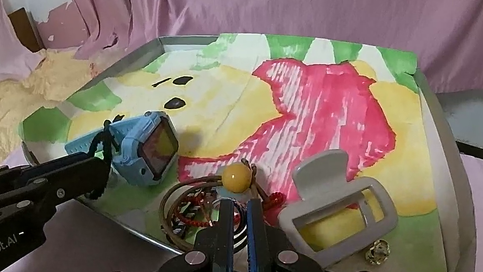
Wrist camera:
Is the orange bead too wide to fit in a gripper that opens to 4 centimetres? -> No.
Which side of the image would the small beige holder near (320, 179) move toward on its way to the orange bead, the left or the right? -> Left.
